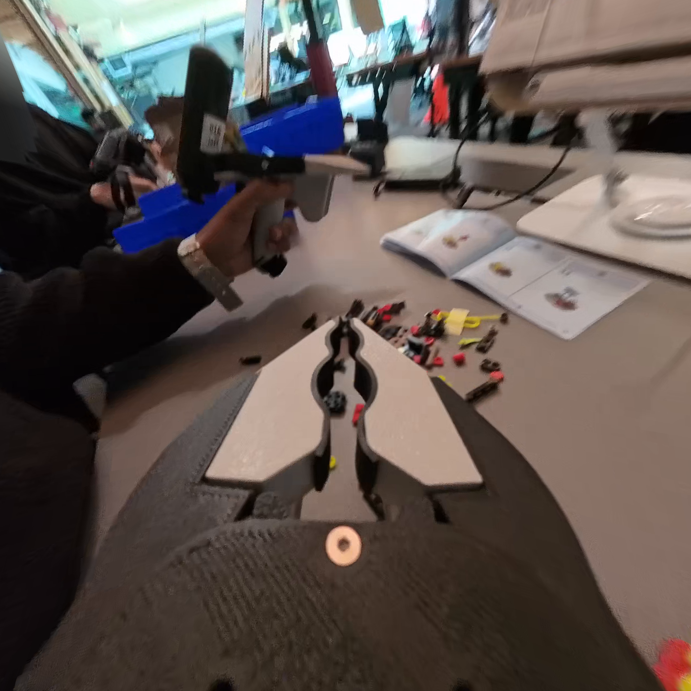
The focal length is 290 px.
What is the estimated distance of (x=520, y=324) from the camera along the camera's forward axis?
25.4 centimetres

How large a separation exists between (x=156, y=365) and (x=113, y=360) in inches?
1.63

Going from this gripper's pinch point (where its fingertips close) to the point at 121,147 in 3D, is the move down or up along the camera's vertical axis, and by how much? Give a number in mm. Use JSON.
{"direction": "up", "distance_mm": 506}

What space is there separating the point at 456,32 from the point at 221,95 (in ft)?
6.65

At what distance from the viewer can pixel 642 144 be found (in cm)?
143.2

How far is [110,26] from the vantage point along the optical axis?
4.14 m

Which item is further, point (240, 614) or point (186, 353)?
point (186, 353)

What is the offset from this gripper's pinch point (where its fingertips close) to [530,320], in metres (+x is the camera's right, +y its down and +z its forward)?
(0.161, -0.008, 0.101)

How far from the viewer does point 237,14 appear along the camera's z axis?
4316mm

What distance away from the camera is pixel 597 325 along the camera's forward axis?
0.23m

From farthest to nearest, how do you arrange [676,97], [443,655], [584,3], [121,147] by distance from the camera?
1. [121,147]
2. [584,3]
3. [676,97]
4. [443,655]

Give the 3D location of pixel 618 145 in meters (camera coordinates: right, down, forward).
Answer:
(1.821, -1.333, 1.937)

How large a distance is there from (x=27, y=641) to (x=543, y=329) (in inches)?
15.56

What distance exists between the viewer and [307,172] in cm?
27.3

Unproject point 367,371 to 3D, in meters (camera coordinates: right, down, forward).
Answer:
(0.007, 0.009, 0.099)

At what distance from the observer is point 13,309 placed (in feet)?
0.88

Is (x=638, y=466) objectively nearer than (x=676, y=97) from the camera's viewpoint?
Yes

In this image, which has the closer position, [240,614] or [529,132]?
[240,614]

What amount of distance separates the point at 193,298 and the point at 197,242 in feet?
0.21

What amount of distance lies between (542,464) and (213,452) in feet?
0.63

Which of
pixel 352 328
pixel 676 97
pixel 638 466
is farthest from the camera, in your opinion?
pixel 676 97

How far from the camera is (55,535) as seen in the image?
198mm

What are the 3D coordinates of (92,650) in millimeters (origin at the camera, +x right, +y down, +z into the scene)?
(-34, 41, 39)

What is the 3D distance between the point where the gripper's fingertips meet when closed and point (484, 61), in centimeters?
32.7

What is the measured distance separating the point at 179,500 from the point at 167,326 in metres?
0.32

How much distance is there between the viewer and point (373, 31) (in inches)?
81.04

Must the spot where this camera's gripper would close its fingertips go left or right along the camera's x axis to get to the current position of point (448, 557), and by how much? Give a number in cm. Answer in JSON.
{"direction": "right", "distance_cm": 1.7}
